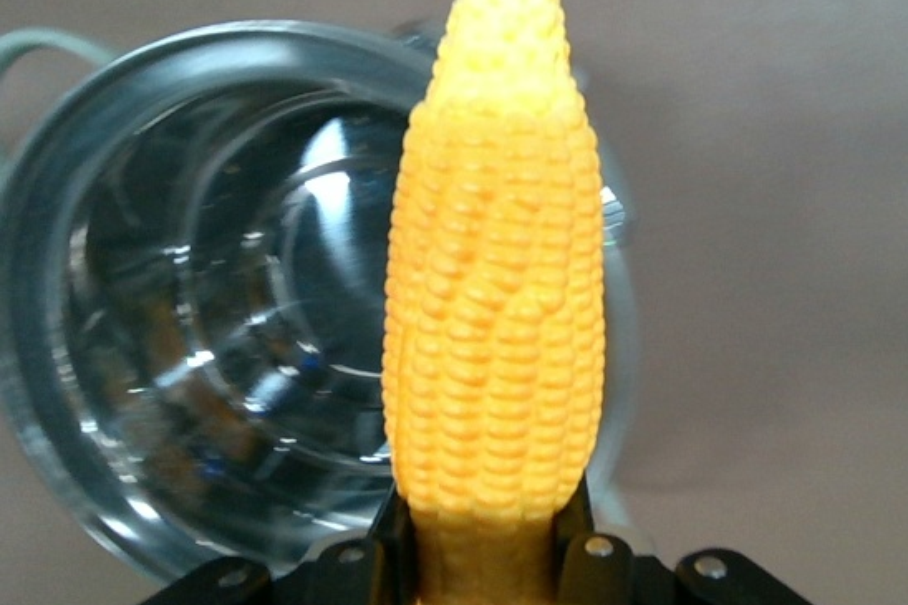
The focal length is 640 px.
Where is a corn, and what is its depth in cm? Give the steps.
Position in the image: (494, 267)
Edge pixels: (386, 288), (602, 288)
Size in the image = 602 − 386 = 216 px
Actual size ≈ 4.1 cm
Distance from the camera = focal length × actual size ÷ size in the image = 640 × 4.1 ÷ 216 = 12.1 cm
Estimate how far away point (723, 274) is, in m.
0.342
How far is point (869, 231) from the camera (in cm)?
33.1
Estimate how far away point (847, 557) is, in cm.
38.0
